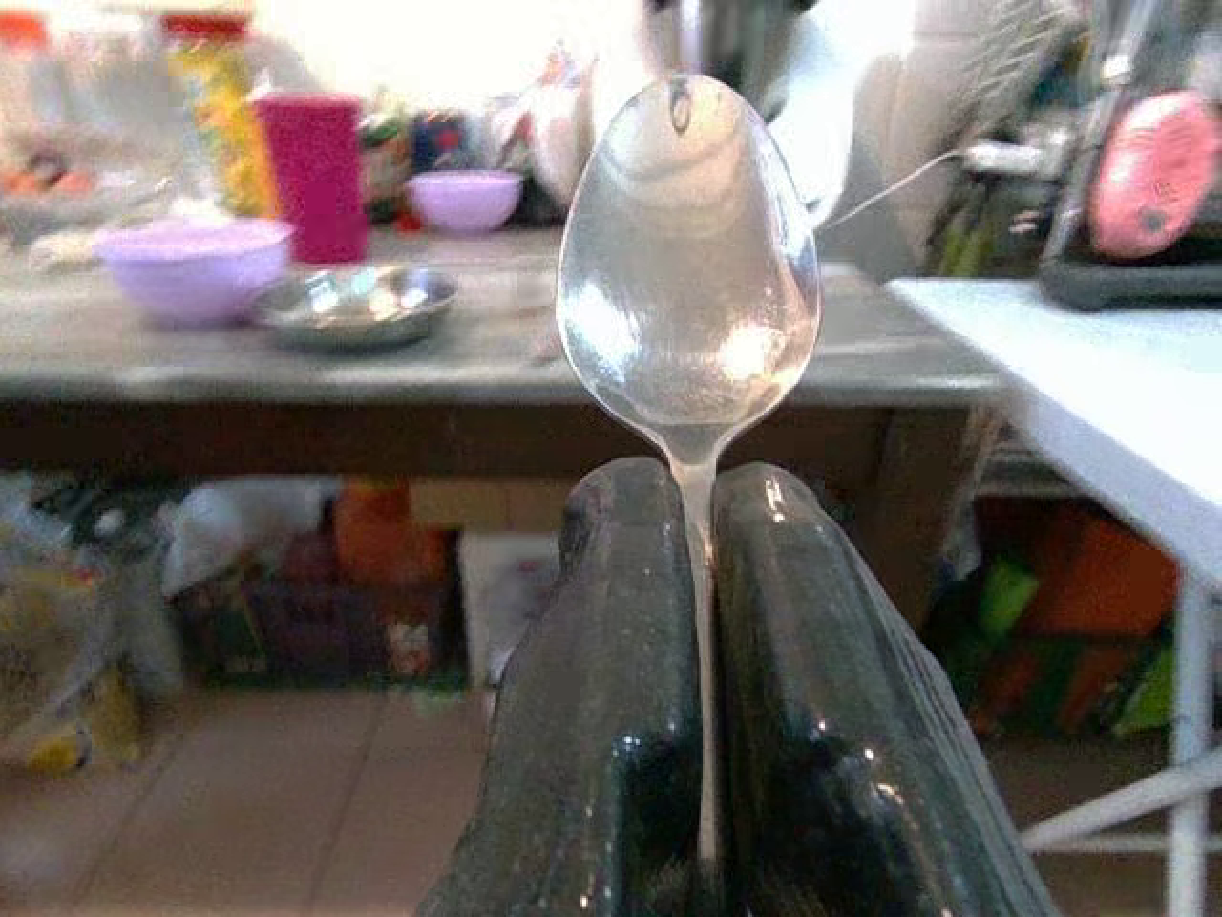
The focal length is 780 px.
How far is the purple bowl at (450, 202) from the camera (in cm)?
94.3
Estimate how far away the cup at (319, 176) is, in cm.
78.0
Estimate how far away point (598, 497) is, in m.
0.09
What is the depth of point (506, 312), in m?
0.65
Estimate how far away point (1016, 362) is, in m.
0.60
